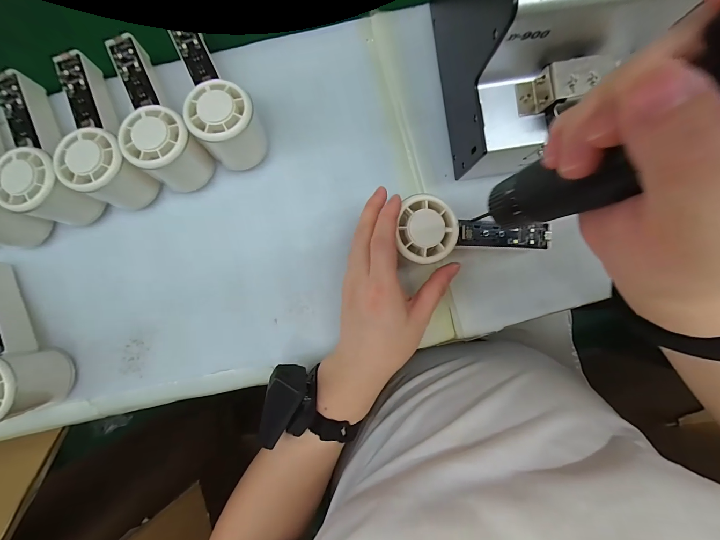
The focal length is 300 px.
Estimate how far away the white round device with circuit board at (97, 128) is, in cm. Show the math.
Edge pixels: (54, 56), (136, 211)
Physical size ≈ 16.9 cm
Size in the image = √((136 - 54)² + (211 - 56)²) = 175 px
Distance from the camera = focal length · physical size / size in the image = 300 · 16.9 / 175 = 29.0 cm
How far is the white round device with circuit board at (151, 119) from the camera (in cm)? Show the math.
Edge pixels: (106, 40), (200, 189)
Physical size ≈ 16.9 cm
Size in the image = √((200 - 106)² + (189 - 40)²) = 176 px
Distance from the camera = focal length · physical size / size in the image = 300 · 16.9 / 176 = 28.8 cm
